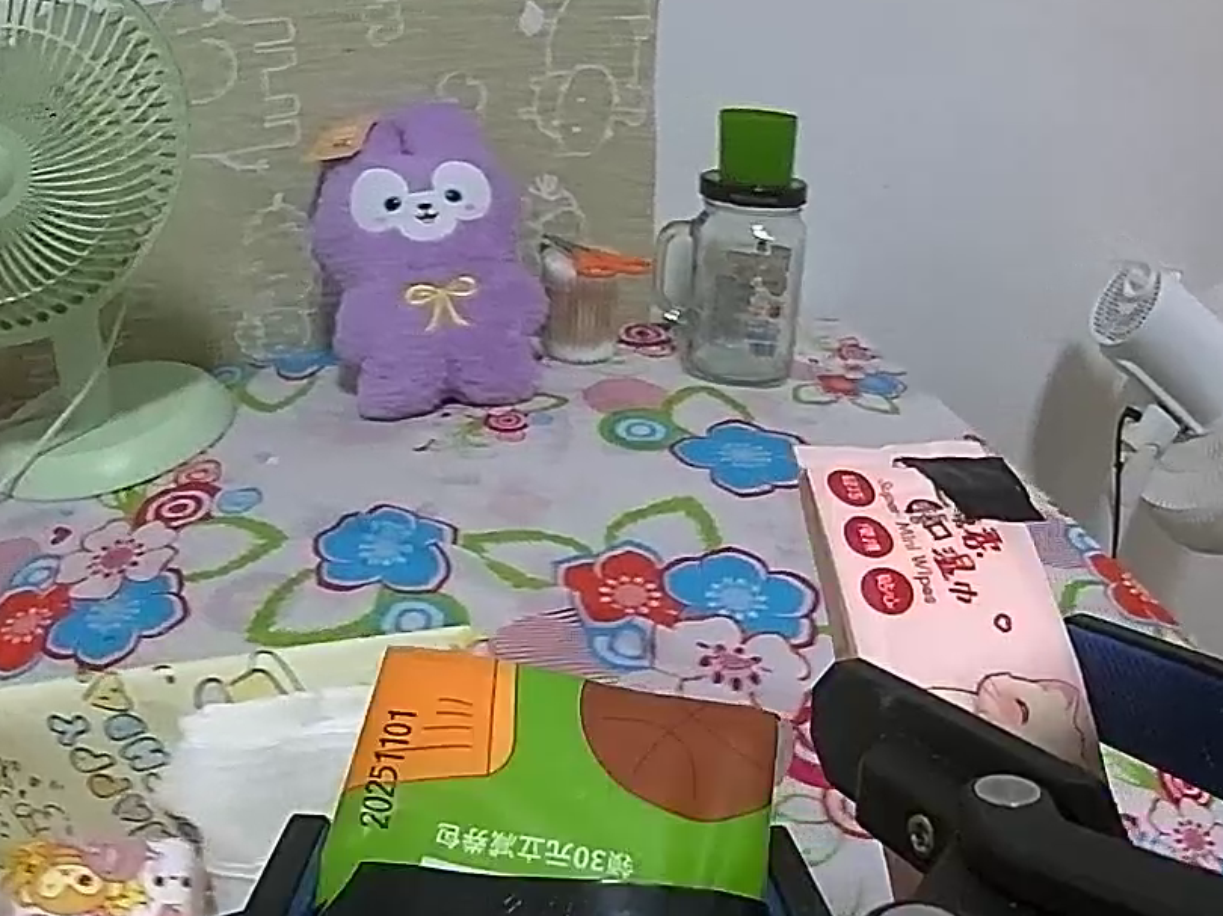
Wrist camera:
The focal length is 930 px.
Is the purple plush toy narrow enough to fit in a gripper that opens to 9.3 centimetres?
A) Yes
B) No
Answer: B
Picture the camera frozen in place: which way must the purple plush toy move to reach the horizontal centre of the image?
A) right
B) left
Answer: A
